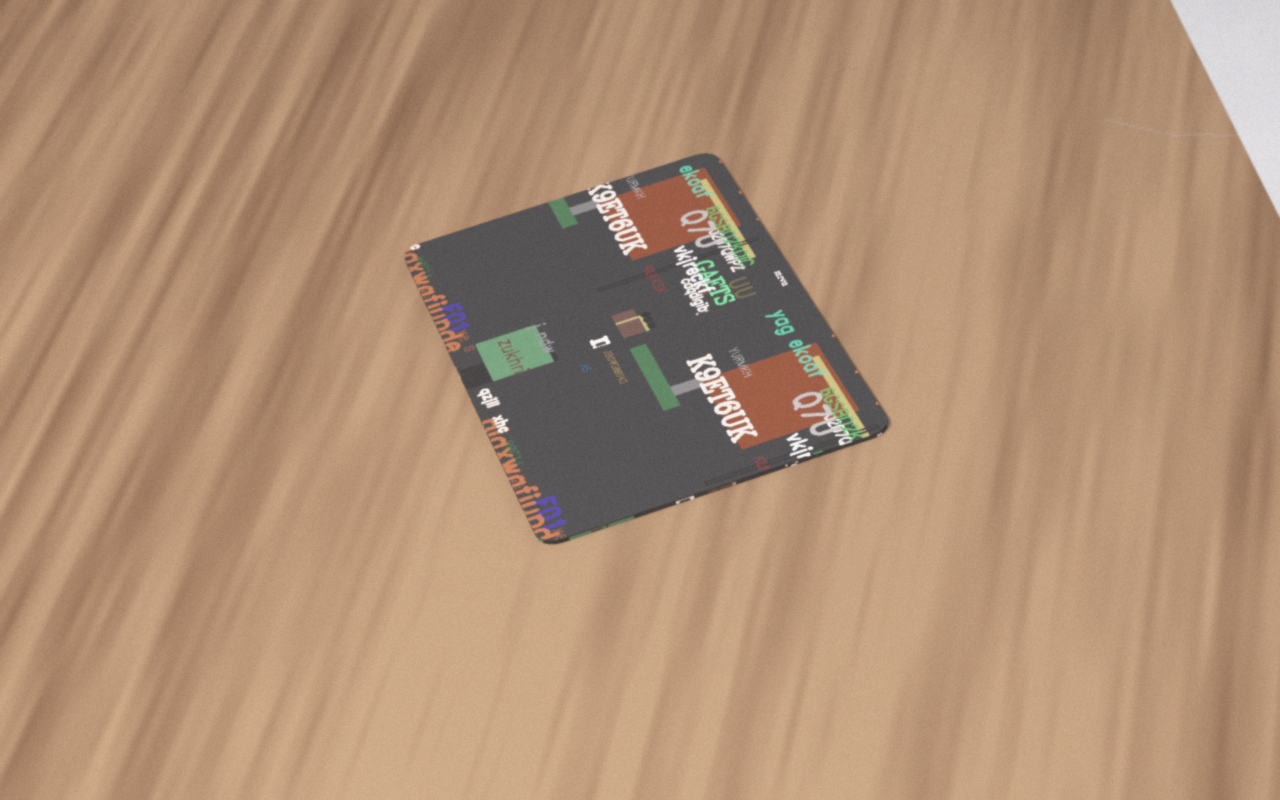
Distance (the card @ (639,348), the spot at (514,419)) ... 2.3 cm
measured depth of the card @ (639,348) ... 53.9 cm
distance from the spot at (446,116) to the spot at (768,697) ... 16.9 cm
range to the spot at (619,630) ... 48.8 cm
